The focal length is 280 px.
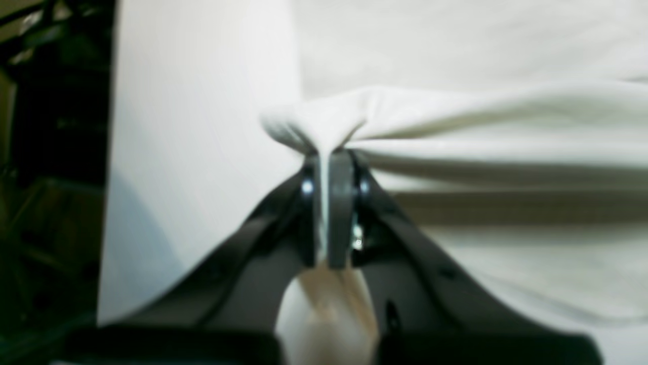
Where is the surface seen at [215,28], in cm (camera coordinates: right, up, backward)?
(-10.7, 14.8, -25.7)

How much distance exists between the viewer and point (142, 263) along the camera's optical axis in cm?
28.1

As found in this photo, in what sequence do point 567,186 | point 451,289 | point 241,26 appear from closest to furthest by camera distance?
point 451,289
point 567,186
point 241,26

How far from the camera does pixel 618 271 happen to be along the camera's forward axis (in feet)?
0.60

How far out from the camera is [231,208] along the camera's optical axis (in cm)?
25.8

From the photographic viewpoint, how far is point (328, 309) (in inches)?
9.55

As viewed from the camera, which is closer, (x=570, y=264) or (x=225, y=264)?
(x=225, y=264)

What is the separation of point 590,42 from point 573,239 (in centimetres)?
14.3

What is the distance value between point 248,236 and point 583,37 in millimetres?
271

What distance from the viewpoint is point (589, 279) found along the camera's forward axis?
187 millimetres

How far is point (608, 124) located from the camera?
0.596ft

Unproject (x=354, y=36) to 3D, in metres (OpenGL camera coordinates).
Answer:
(0.021, 0.125, -0.231)

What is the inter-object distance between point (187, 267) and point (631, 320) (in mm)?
363

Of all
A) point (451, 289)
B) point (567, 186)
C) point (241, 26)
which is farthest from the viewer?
point (241, 26)

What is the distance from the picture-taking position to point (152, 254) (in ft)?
0.91

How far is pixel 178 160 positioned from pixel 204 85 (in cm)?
7.6

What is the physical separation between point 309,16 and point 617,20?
232 mm

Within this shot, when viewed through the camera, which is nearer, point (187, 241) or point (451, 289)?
point (451, 289)

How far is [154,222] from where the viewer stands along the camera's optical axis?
10.90 inches

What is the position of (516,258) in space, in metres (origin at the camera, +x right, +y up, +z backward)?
(0.134, -0.053, -0.197)

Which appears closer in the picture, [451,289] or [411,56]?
[451,289]

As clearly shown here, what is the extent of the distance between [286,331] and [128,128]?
0.26m

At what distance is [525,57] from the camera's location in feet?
0.68
